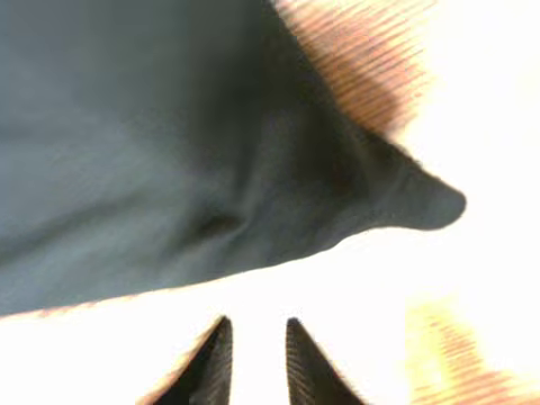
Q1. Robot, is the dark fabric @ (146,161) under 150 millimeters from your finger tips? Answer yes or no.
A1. Yes.

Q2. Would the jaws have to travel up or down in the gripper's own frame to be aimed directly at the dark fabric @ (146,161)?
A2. Up.

